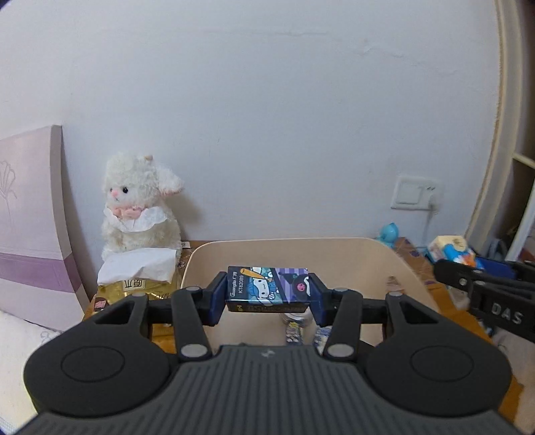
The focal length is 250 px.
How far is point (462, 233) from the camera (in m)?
0.681
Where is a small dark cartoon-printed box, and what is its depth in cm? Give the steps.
Location: (255, 289)
Endpoints: (267, 312), (268, 267)
Span in pixels = √((268 − 267)² + (312 − 267)²) = 45 px
True span ≈ 2.6 cm
Depth = focal length × true span ÷ span in pixels = 250 × 2.6 ÷ 45 = 14.4 cm
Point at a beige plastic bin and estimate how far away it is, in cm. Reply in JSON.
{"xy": [361, 265], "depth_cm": 39.5}
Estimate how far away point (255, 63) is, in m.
0.401
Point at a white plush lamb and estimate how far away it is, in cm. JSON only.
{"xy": [138, 218], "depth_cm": 38.5}
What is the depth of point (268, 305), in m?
0.131
